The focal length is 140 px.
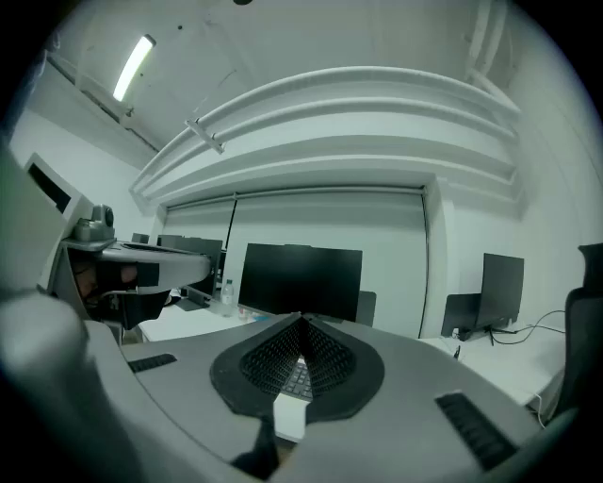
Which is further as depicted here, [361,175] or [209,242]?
[361,175]

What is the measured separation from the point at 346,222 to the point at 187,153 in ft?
4.92

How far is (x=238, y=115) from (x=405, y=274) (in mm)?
1551

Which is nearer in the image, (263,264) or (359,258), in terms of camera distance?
(359,258)

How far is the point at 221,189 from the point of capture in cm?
120.3

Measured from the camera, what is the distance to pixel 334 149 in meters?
0.90

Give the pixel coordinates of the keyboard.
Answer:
(299, 377)

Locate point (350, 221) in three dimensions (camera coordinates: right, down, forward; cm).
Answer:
(33.8, -14.9, 97.8)

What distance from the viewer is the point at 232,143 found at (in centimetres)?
105.9

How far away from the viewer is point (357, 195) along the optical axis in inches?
39.08

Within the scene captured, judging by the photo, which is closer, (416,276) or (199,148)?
(416,276)

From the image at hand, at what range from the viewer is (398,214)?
89.4 cm

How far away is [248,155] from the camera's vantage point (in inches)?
39.46

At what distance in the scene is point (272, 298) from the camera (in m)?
0.55

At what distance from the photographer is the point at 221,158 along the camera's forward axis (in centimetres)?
106.5

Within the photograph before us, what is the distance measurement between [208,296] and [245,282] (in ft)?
0.82

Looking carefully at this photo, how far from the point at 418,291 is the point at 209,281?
127.4 cm

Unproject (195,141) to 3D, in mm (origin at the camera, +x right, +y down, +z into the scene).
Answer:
(-913, -862, 886)
